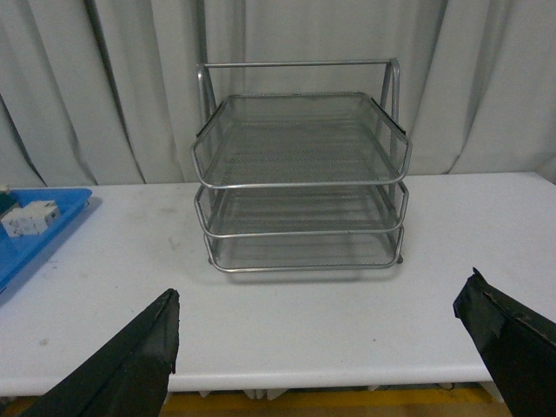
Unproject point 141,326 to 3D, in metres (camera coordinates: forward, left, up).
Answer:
(0.081, 0.032, -0.027)

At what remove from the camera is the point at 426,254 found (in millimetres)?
534

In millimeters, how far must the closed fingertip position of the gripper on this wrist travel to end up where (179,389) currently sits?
339

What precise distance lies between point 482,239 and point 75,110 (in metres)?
0.77

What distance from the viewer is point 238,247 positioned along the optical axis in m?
0.56

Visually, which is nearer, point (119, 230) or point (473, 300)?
point (473, 300)

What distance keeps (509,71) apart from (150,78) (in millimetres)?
651

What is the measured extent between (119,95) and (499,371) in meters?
0.71

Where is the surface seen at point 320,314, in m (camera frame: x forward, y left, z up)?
(0.439, -0.053, -0.128)

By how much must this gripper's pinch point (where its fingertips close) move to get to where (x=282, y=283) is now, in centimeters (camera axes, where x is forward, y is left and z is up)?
(38.9, 0.2, -7.8)

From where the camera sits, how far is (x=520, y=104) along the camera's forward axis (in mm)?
649

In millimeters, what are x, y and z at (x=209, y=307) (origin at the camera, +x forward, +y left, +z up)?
(454, 90, -124)

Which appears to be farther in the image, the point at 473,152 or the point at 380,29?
the point at 473,152

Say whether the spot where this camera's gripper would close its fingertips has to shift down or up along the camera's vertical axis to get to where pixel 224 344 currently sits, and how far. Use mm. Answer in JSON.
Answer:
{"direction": "down", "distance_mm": 132}

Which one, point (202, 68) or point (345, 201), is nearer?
point (202, 68)

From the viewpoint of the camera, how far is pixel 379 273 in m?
0.50

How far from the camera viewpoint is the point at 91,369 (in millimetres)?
68

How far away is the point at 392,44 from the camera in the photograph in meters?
0.63

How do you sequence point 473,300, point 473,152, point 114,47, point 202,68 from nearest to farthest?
point 473,300, point 202,68, point 114,47, point 473,152

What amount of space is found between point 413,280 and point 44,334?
1.601 feet

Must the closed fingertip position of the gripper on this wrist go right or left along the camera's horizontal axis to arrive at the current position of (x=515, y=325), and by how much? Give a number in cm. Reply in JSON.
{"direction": "right", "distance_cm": 4.7}

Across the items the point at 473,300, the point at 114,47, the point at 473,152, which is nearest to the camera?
the point at 473,300

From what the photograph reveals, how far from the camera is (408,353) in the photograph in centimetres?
38.5

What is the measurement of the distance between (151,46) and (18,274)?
43.5cm

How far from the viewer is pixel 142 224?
2.070 feet

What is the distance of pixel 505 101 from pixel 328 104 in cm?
32.9

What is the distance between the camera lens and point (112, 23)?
1.905ft
